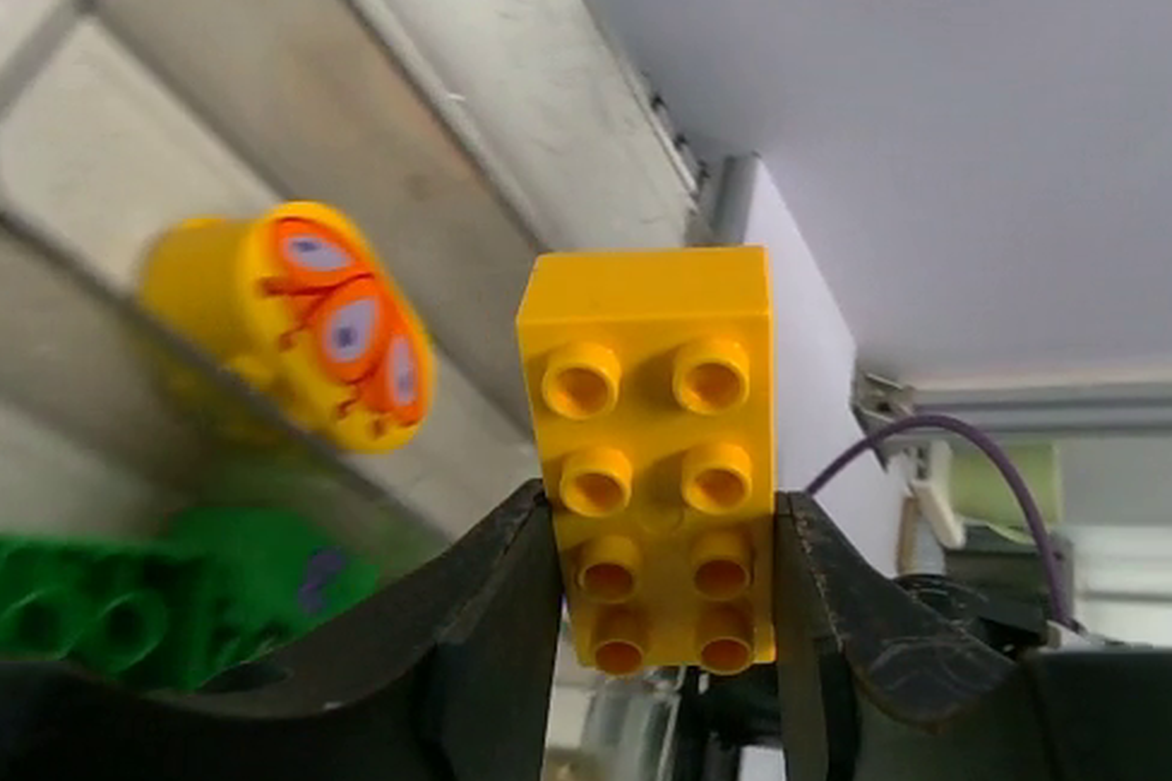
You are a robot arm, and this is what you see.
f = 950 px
**Of right or left, which half of the picture lacks the green lego at [121, 609]? Answer in JSON.**
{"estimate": "right"}

**If this image were a map with north pointing down, which of the green lego at [121, 609] or the rounded yellow lego at [279, 294] would lie further north? Answer in JSON.**
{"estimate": "the green lego"}

**Suppose a depth sensor's output is colored so far things are bright and near things are dark. Which of the rounded yellow lego at [279, 294] or the yellow brick at [649, 344] shows up darker? Answer in JSON.**
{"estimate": "the yellow brick"}

**If only the left half of the picture were blacked out, would the green lego at [121, 609] be mostly blacked out too? Answer in JSON.**
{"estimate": "yes"}

**Rotate this picture by 180°. Which side is the yellow brick at [649, 344] on relative to the rounded yellow lego at [279, 294], left or right? Answer in JSON.**
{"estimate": "left"}

**If the rounded yellow lego at [279, 294] slides left in the image, does the sideways gap between it and the yellow brick at [649, 344] get smaller? Answer in JSON.**
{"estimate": "no"}

